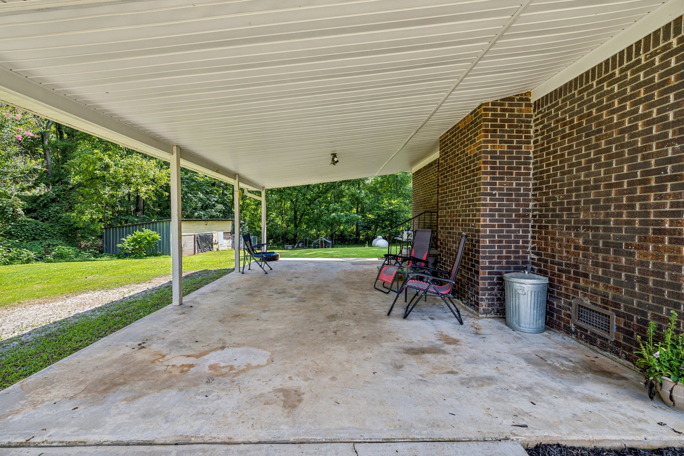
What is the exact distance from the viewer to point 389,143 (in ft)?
19.2

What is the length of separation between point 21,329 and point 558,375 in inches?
247

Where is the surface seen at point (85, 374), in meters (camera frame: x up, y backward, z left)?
(-1.28, -2.48, 2.23)

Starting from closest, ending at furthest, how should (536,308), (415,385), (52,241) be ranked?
(415,385)
(536,308)
(52,241)

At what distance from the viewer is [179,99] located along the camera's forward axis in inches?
119

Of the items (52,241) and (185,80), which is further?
(52,241)

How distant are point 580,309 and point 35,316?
292 inches

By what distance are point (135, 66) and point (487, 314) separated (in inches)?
185

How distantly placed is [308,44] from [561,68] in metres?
2.93

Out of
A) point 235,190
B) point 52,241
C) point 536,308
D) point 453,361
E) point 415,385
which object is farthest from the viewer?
point 52,241

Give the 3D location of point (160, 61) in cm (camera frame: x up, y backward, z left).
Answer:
(133, -229, 146)

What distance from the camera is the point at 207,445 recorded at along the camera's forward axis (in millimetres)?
1681

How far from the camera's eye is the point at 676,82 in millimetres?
2199

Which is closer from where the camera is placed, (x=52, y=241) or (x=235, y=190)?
(x=235, y=190)

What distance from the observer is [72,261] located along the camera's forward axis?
11.6 meters

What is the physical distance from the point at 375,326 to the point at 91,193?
16.3 m

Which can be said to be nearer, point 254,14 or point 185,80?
point 254,14

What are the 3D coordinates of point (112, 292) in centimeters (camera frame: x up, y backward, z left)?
(-131, -577, 464)

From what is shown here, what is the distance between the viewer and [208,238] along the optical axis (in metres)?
14.6

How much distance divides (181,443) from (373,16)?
3.00 metres

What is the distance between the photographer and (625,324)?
2557 millimetres

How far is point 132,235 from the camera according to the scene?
12.9 meters

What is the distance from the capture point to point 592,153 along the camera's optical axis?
292 centimetres
